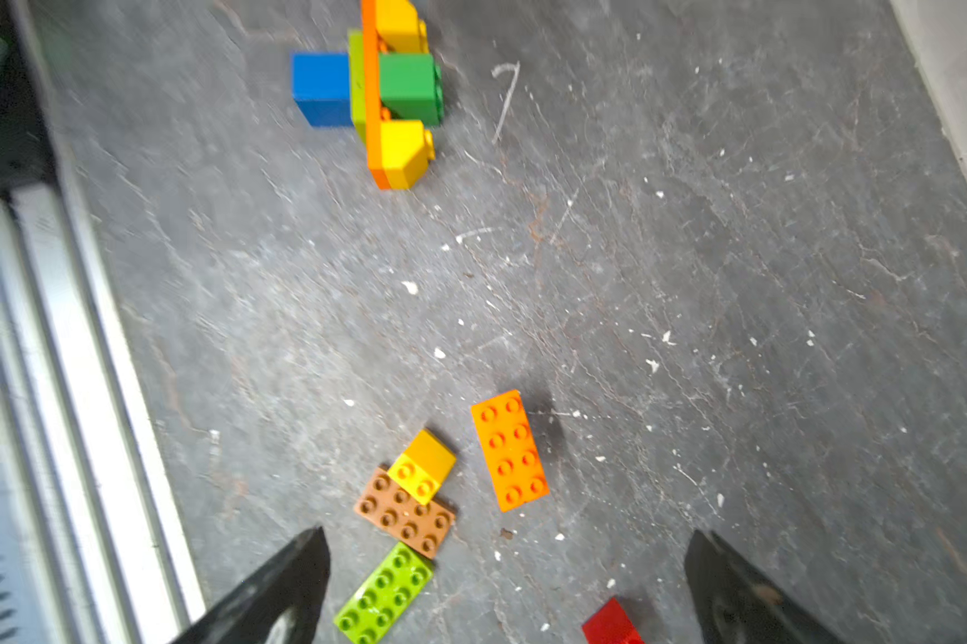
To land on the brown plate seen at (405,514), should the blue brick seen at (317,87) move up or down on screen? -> Down
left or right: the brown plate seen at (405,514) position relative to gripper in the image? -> Left
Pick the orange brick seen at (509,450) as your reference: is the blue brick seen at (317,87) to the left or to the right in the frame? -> Left
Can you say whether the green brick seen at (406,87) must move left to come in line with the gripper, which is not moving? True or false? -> False
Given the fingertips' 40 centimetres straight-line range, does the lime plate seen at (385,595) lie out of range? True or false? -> False
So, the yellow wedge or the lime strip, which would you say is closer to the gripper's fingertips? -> The yellow wedge
